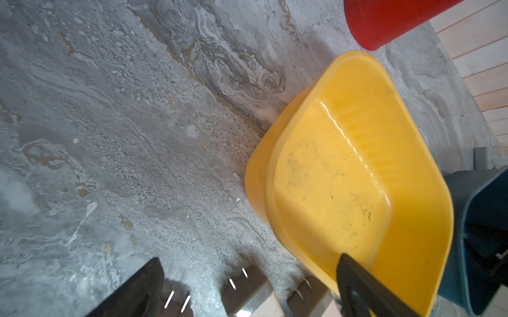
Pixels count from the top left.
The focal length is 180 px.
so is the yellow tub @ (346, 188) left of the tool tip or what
no
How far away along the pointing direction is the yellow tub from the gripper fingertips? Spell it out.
five inches
